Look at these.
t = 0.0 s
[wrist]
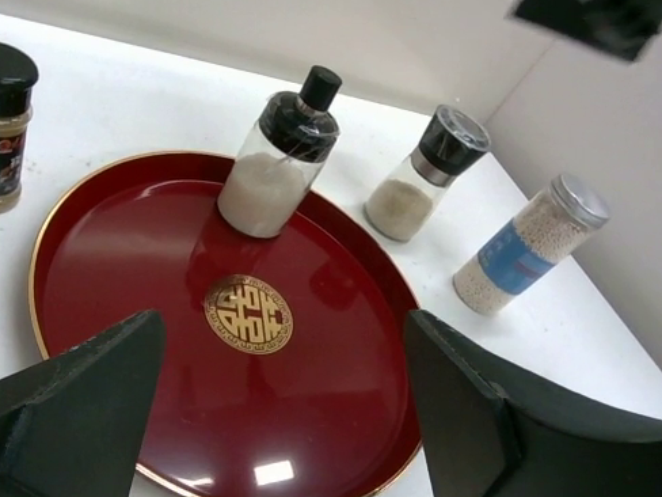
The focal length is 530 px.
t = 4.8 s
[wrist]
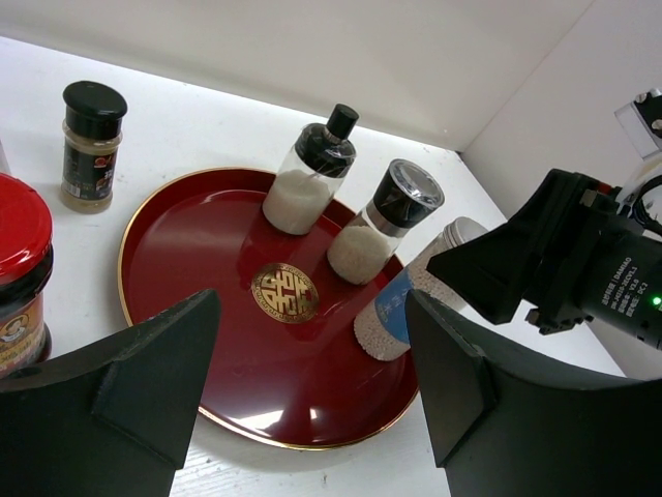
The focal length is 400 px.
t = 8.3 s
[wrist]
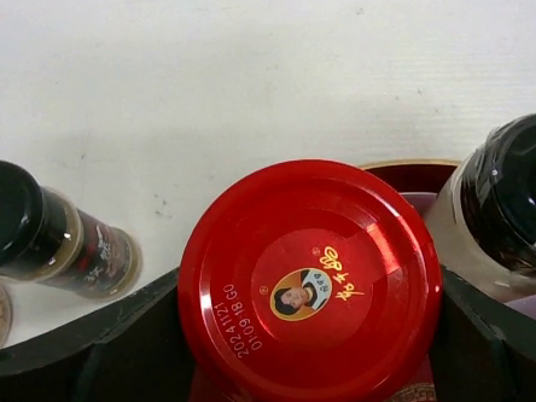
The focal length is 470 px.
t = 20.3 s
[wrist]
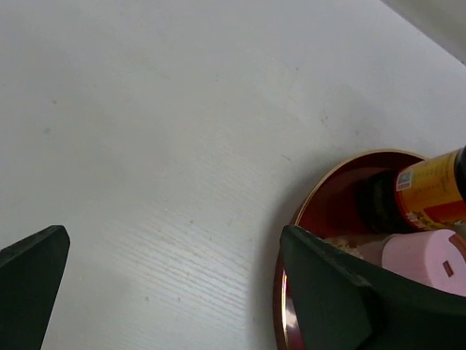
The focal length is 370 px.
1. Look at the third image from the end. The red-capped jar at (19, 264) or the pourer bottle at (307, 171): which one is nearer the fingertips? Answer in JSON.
{"estimate": "red-capped jar"}
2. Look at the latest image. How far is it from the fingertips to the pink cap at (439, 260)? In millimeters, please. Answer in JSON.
{"estimate_mm": 179}
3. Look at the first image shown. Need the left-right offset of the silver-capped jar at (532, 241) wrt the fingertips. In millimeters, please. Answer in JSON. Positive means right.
{"right_mm": 216}
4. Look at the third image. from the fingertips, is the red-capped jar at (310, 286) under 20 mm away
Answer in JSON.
{"estimate": false}
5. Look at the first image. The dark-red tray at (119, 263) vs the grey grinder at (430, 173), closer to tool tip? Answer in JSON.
{"estimate": "dark-red tray"}
